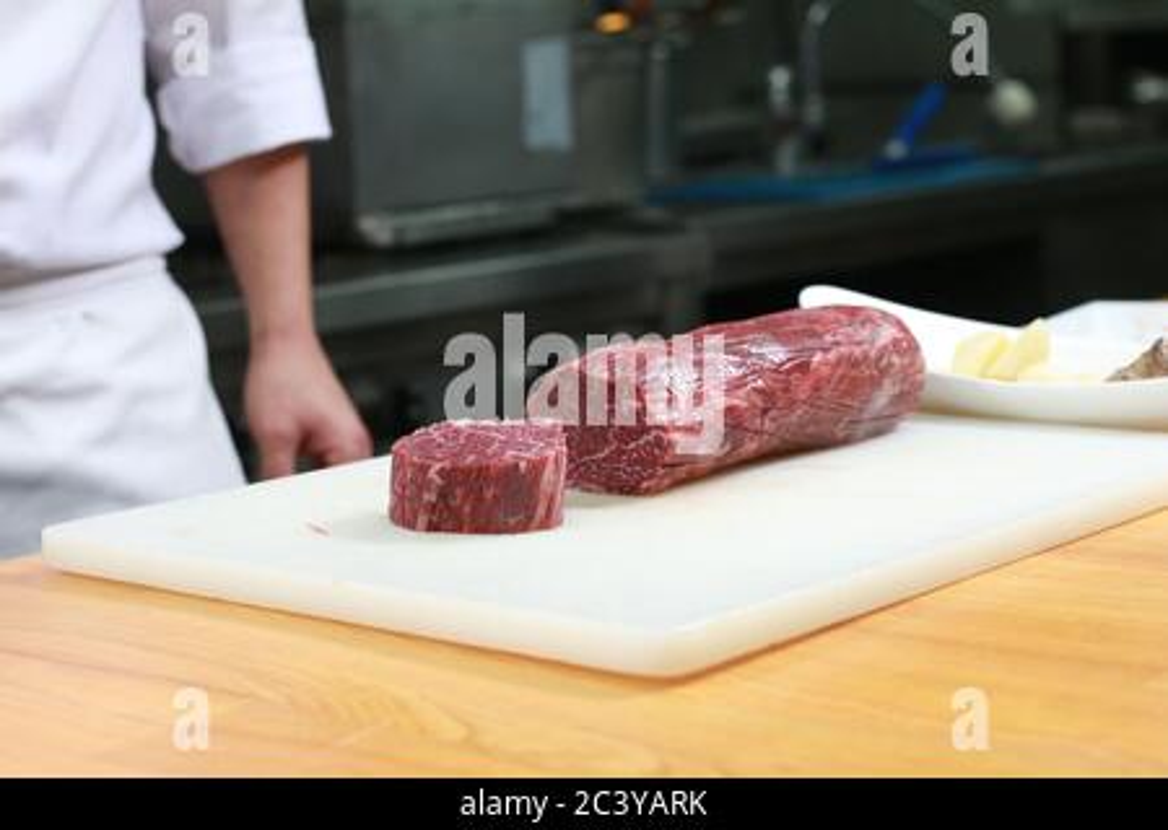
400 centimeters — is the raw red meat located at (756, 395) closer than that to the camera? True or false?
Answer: true
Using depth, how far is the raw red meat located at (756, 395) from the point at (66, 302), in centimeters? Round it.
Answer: ~52 centimeters
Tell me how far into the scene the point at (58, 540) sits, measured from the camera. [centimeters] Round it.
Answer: ~166 centimeters
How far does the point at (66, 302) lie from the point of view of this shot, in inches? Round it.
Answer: ~82 inches
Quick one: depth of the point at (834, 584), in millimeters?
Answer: ~1544 millimeters
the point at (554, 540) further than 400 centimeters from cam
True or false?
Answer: false
